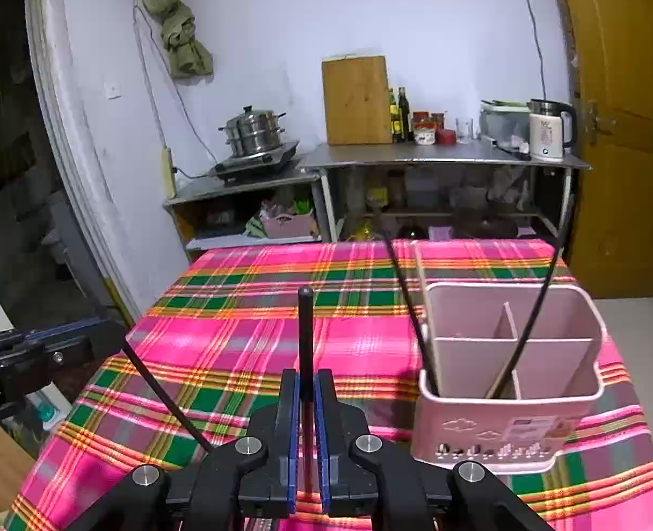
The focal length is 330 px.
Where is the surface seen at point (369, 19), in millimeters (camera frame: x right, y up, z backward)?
(230, 1195, -1262)

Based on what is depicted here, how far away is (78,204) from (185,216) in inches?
21.29

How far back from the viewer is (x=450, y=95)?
54.03 inches

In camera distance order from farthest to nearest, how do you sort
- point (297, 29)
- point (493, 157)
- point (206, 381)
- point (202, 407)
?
1. point (297, 29)
2. point (493, 157)
3. point (206, 381)
4. point (202, 407)

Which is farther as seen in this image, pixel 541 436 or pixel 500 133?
pixel 500 133

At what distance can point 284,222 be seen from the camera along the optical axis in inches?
53.65

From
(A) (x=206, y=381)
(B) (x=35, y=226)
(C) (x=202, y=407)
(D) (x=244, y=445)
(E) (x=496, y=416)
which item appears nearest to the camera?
(D) (x=244, y=445)

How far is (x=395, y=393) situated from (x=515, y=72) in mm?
1656

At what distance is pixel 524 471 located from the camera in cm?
21.9

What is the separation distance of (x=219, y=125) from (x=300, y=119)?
46.2 centimetres

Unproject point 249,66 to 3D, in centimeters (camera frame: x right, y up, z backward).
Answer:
(-37.4, 105.2, -147.3)

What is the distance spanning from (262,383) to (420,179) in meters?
1.36

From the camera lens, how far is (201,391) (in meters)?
0.37

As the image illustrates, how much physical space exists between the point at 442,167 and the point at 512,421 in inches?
57.39

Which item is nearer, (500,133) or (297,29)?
(500,133)

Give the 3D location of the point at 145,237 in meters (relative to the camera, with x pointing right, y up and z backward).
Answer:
(-0.793, 0.140, -1.308)

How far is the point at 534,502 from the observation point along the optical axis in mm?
190

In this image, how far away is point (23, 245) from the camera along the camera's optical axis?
87.55 inches

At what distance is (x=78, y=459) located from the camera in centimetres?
27.5

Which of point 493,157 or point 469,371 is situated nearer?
point 469,371

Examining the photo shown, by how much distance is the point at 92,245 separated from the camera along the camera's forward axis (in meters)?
1.20

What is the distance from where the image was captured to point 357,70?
4.496 feet

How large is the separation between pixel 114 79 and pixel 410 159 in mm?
1258
